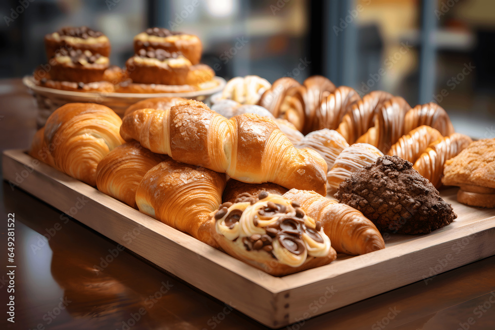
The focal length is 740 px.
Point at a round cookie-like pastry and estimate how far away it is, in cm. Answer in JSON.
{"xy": [396, 198], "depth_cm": 56.3}
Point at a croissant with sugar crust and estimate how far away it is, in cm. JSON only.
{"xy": [227, 144], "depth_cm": 58.3}
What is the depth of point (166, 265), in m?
0.540
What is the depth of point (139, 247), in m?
0.563
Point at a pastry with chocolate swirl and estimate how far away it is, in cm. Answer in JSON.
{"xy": [272, 234], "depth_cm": 49.0}
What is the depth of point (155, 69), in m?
0.798
